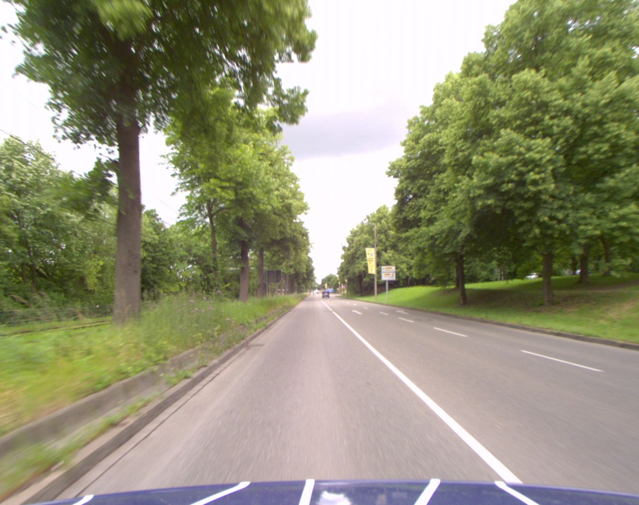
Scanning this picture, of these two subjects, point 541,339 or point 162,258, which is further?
point 162,258

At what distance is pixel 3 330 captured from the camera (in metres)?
18.4

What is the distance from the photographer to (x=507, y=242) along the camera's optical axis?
2157cm

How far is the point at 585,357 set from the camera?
8577mm

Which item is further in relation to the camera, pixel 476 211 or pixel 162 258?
pixel 162 258

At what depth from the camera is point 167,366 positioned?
6.24 m

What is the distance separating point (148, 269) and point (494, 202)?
37440mm

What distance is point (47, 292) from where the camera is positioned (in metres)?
27.1

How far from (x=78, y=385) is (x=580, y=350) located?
11.3 meters

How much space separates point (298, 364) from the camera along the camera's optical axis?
838 centimetres

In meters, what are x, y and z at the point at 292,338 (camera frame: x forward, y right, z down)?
(13.17, -0.98, 3.13)

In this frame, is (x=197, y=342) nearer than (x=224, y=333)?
Yes

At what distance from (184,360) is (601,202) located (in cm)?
1655

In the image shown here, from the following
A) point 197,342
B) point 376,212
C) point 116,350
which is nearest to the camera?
point 116,350

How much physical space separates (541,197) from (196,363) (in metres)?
14.1

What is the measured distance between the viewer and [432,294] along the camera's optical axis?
128 ft

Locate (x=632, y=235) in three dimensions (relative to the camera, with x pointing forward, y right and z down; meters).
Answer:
(14.31, 11.73, -0.56)

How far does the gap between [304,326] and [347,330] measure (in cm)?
325

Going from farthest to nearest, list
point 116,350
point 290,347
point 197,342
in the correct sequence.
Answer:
point 290,347 > point 197,342 > point 116,350

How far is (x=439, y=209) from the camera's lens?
2494 cm

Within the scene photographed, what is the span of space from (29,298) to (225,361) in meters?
24.6

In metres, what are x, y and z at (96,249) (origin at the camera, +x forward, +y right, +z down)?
(32.50, -19.81, -0.19)

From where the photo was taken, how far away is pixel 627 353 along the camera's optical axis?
9.20m
